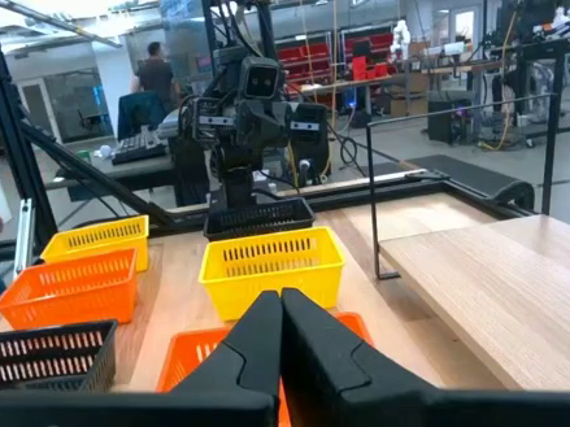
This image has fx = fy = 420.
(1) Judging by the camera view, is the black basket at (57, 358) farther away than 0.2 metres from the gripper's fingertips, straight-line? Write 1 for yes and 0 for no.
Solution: 1
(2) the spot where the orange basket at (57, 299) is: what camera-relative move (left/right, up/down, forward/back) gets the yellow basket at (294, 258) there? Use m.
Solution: Left by 0.276 metres, down by 0.042 metres and back by 0.070 metres.
